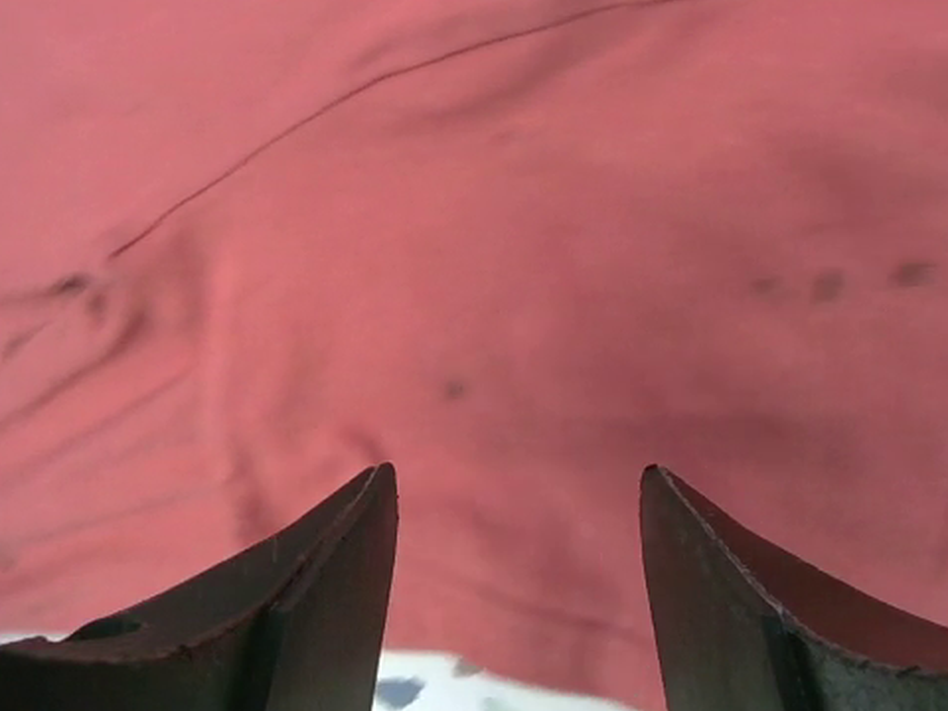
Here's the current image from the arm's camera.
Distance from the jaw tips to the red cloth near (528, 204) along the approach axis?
The forward offset of the red cloth near (528, 204) from the gripper's fingertips along the gripper's pointing direction is 7.0 cm.
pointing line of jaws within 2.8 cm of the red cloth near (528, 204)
Yes
